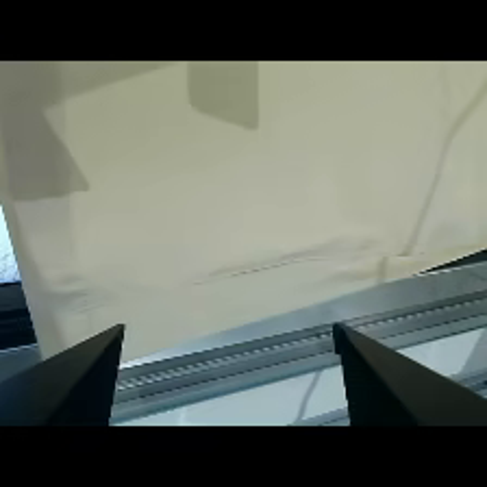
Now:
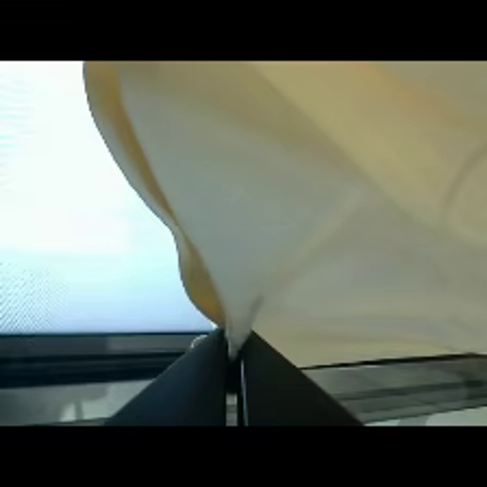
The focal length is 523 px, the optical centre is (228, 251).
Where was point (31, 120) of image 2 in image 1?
out of view
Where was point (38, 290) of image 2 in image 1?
out of view
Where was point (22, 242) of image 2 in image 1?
out of view
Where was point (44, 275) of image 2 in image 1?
out of view
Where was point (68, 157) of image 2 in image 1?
out of view
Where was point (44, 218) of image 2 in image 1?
out of view
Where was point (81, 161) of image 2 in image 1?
out of view
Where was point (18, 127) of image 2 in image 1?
out of view
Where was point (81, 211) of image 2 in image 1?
out of view
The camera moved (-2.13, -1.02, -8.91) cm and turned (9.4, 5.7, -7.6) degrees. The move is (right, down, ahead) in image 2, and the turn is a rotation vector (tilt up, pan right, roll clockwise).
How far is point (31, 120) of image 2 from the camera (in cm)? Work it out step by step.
In image 1: out of view, so can't triangulate
Depth: about 23.2 cm
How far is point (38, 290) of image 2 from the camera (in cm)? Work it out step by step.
In image 1: out of view, so can't triangulate
Depth: about 27.2 cm
